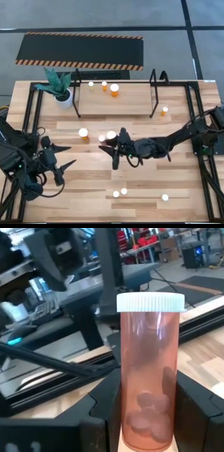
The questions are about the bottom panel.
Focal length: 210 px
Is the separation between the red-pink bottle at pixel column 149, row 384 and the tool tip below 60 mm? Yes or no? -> Yes
